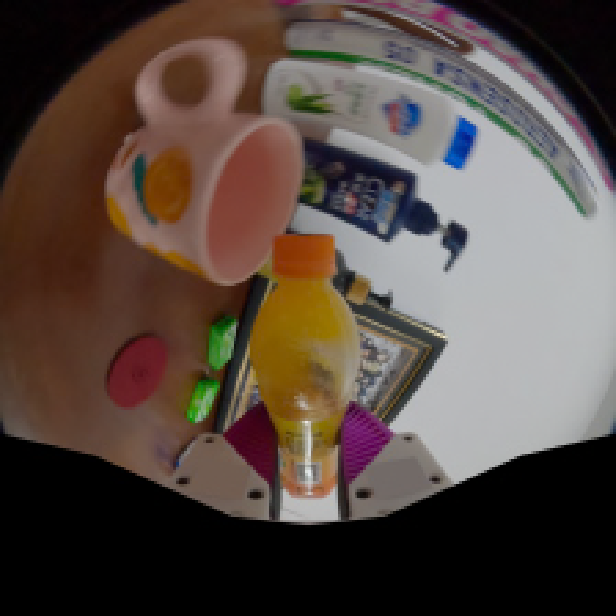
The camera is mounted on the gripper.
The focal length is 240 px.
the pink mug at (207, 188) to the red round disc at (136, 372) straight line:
21.4cm
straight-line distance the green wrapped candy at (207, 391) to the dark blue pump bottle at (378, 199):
36.0cm
